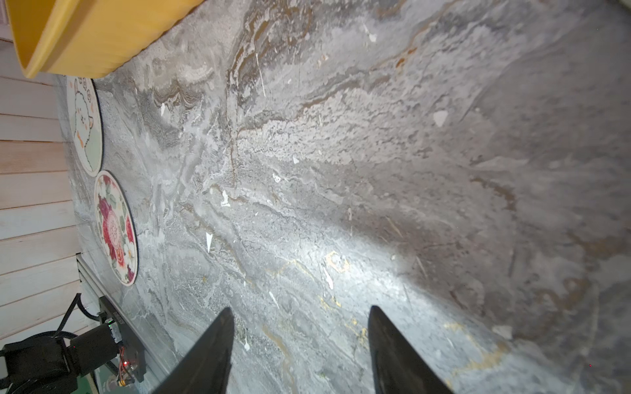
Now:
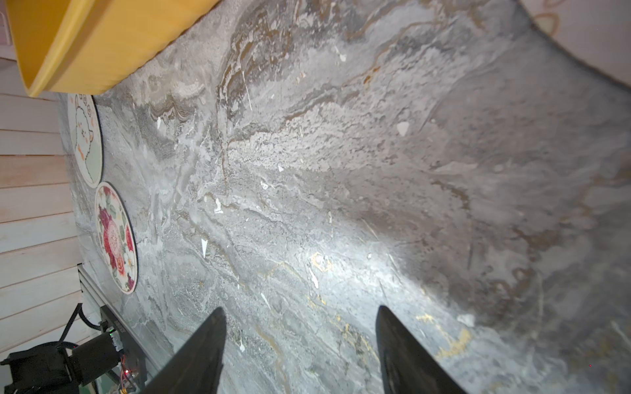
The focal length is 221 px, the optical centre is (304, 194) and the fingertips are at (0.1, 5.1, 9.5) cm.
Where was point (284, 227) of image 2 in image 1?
[297, 223]
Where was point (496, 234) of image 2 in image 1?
[546, 239]
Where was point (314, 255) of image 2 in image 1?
[329, 254]
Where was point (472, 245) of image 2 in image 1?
[516, 250]
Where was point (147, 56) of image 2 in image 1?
[152, 37]
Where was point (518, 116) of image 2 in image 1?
[584, 105]
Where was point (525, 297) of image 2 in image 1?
[576, 310]
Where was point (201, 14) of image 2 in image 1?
out of view
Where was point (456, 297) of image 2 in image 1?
[493, 306]
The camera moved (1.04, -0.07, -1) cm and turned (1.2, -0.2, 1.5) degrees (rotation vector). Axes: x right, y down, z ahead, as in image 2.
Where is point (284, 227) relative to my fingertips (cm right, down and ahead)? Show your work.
In image 1: (297, 223)
Lens distortion: small
Without the rotation = (297, 223) rotated by (-1.2, 0.2, -1.5) degrees = (299, 228)
Parallax in x = 299 − 284 = 15 px
Pixels from centre = 299 − 304 = -5 px
Depth = (focal length × move right − pixels from centre × move ahead) / parallax = (221 × 1.04 − (-5) × (-1)) / 15 = (229.84 − 5) / 15 = 224.84 / 15 = 15.0 cm
Right of the camera = (x − centre x) × depth / focal length = (284 − 304) × 15.0 / 221 = -1.4 cm
Down from the camera = (y − centre y) × depth / focal length = (227 − 194) × 15.0 / 221 = 2.2 cm
Offset = (right, down, depth) − fingertips = (-1.4, 2.2, 15.0) − (0.1, 5.1, 9.5) = (-1.5, -2.9, 5.5) cm
Would closing now pinch that exact spot? no
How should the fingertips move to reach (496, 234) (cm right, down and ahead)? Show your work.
In image 1: (546, 239)
Lens distortion: small
Without the rotation = (546, 239) rotated by (-1.2, 0.2, -1.5) degrees = (550, 238)
Parallax in x = 550 − 496 = 54 px
Pixels from centre = 550 − 304 = 246 px
Depth = (focal length × move right − pixels from centre × move ahead) / parallax = (221 × 1.04 − 246 × (-1)) / 54 = (229.84 − (-246)) / 54 = 475.84 / 54 = 8.8 cm
Right of the camera = (x − centre x) × depth / focal length = (496 − 304) × 8.8 / 221 = 7.6 cm
Down from the camera = (y − centre y) × depth / focal length = (234 − 194) × 8.8 / 221 = 1.6 cm
Offset = (right, down, depth) − fingertips = (7.6, 1.6, 8.8) − (0.1, 5.1, 9.5) = (7.5, -3.5, -0.7) cm
Would closing now pinch that exact spot? no
